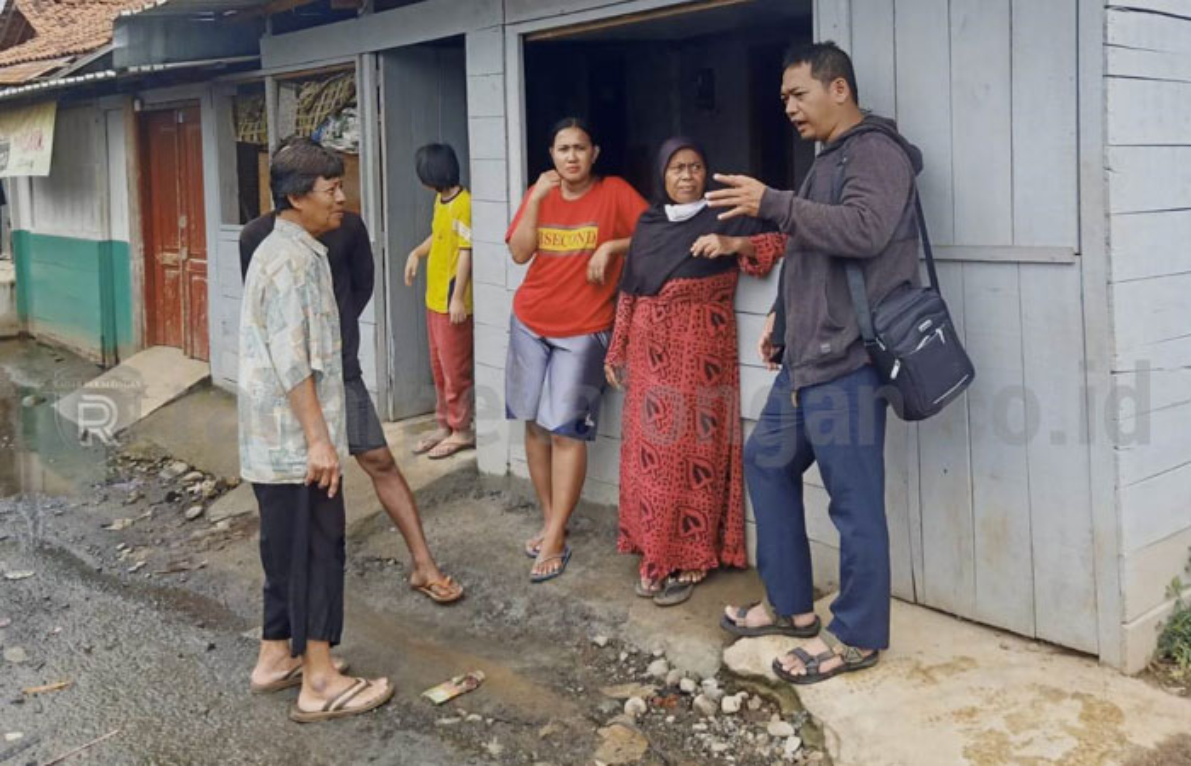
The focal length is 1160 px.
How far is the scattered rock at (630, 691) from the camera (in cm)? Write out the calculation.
Edges: (601, 693), (655, 688)
True size ≈ 19.5 cm
Apparent size = √((655 − 601)² + (693 − 688)²) = 54 px
Distance = focal length × true size ÷ apparent size = 1160 × 19.5 ÷ 54 = 418.9 cm
